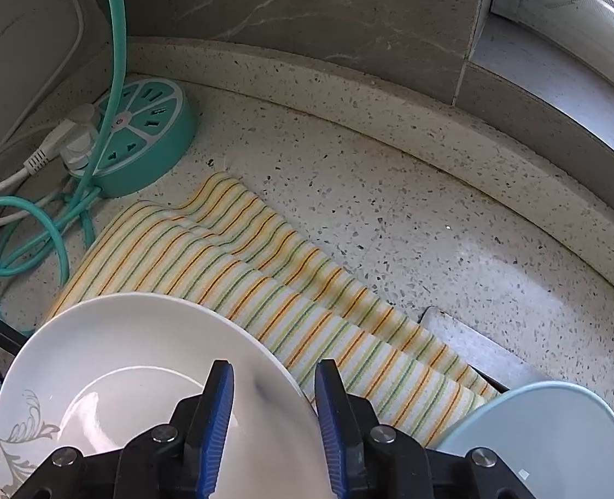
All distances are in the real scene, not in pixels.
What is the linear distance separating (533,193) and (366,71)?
13.6cm

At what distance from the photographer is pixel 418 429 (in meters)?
0.129

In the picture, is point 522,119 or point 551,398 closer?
point 551,398

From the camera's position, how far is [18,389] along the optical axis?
11.5 centimetres

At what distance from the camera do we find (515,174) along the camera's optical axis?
0.606ft

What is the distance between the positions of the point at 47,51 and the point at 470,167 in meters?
0.390

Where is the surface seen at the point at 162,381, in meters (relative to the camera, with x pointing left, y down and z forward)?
(0.067, 0.061, 0.138)

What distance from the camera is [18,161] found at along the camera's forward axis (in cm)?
23.8

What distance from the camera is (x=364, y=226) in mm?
210

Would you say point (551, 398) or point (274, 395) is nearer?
point (551, 398)

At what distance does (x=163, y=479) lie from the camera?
5.8cm

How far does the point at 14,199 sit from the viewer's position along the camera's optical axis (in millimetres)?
153

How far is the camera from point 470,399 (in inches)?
5.34

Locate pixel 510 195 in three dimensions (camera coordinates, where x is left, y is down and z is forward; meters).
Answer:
(-0.140, -0.040, 0.200)

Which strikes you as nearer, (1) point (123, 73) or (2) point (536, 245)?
(1) point (123, 73)

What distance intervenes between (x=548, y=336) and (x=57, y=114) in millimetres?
467

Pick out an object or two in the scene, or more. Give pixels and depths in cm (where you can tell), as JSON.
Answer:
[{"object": "teal power strip", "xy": [146, 138], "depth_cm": 21.8}, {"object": "cloth", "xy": [272, 286], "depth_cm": 16.5}, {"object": "pale blue plate", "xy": [556, 456]}, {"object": "white plate", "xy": [140, 384], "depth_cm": 13.8}, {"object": "speckled counter", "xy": [436, 231], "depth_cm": 20.6}]

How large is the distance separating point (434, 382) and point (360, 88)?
0.594 feet
